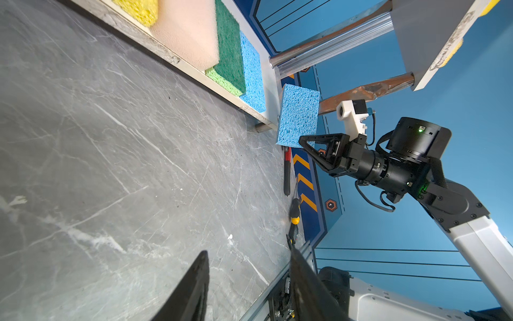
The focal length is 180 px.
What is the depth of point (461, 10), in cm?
20.5
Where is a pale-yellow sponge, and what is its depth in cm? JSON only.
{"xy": [143, 15], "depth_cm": 15.1}
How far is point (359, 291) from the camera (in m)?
0.37
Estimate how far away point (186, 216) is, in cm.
23.7
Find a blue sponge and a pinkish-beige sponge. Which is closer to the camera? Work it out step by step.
Blue sponge: pixel (300, 104), depth ≈ 38.6 cm
Pinkish-beige sponge: pixel (184, 28), depth ≈ 17.0 cm
Depths: 17.0 < 38.6
Answer: pinkish-beige sponge
